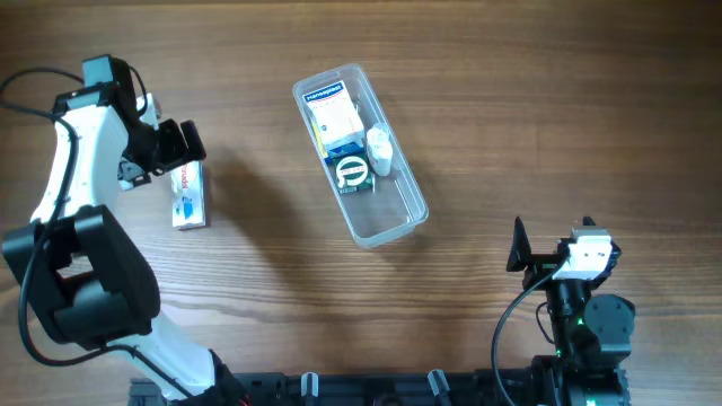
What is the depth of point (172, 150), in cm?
77.6
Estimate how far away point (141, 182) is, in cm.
83.2
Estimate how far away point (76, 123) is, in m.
0.56
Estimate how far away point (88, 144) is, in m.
0.54
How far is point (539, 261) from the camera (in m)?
0.69
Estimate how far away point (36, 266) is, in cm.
45.0
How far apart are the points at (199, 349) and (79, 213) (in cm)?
28.5
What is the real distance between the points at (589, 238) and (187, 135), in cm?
62.3
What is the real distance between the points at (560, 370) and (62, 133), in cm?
63.5
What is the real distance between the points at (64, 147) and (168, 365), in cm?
26.6
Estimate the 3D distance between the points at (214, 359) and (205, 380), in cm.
4.8
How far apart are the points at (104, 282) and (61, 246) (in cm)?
6.1
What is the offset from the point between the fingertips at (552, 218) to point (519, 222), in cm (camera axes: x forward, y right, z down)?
-1.6, -5.3, 0.6
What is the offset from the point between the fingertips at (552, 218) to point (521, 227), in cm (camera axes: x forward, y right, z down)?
-2.4, -5.2, 1.2
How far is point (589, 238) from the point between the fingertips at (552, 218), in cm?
5.9
